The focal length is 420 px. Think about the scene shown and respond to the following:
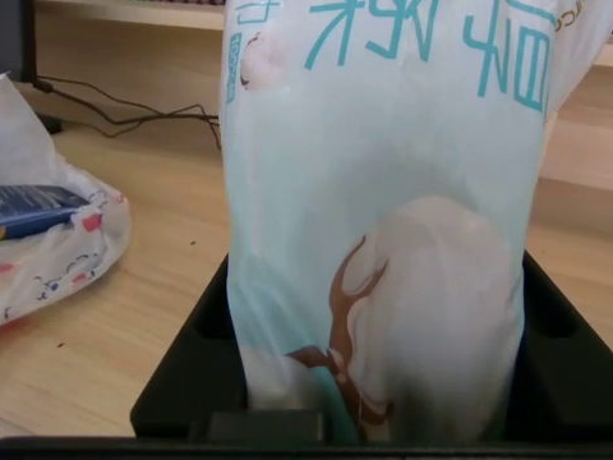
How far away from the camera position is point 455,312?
6.9 centimetres

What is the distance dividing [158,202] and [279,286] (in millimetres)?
431

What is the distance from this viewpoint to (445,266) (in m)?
0.069

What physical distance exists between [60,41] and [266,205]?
33.17 inches

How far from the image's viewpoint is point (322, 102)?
0.222ft

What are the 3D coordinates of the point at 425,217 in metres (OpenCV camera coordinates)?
(0.020, -0.002, 0.068)

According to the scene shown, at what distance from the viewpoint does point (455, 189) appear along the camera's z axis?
2.66 inches

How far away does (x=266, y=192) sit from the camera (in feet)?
0.239

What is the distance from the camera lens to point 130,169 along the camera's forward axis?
0.551 m

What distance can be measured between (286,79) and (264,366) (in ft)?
0.162

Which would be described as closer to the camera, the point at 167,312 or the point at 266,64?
the point at 266,64

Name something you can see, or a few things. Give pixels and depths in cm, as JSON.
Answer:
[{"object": "tissue pack", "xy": [381, 219], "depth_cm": 6.9}]

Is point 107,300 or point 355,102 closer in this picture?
point 355,102

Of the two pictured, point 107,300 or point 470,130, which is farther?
point 107,300

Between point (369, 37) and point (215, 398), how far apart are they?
6.4 cm

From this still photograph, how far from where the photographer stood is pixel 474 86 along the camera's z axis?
0.218 feet

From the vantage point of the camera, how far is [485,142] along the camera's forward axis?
0.219 feet

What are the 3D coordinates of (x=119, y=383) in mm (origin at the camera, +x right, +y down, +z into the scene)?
(-115, 96, 272)
